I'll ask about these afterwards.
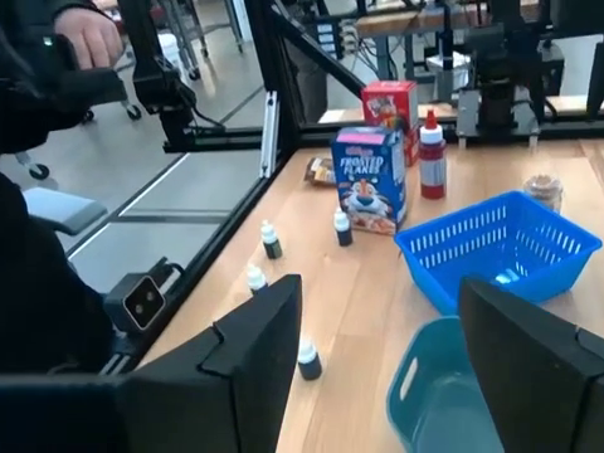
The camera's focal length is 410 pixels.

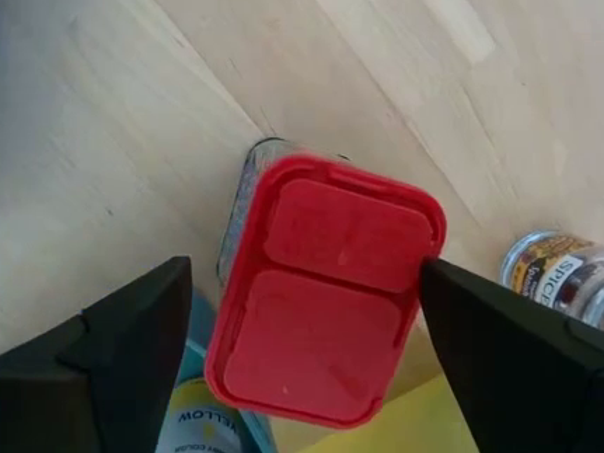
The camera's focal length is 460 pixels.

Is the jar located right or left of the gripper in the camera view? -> Right
